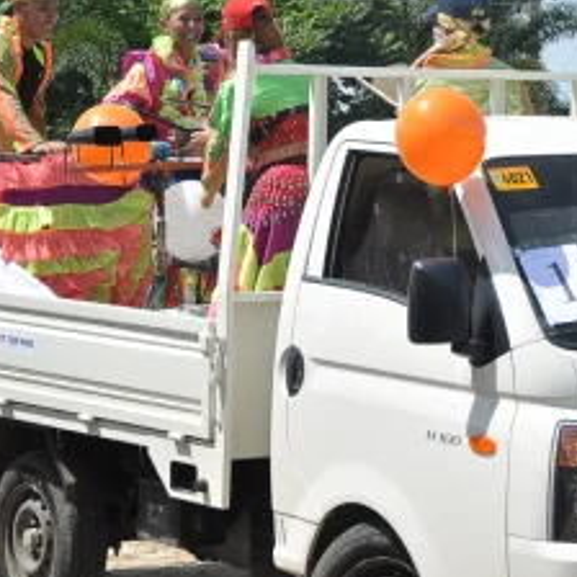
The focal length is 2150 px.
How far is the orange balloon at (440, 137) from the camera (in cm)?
677.0
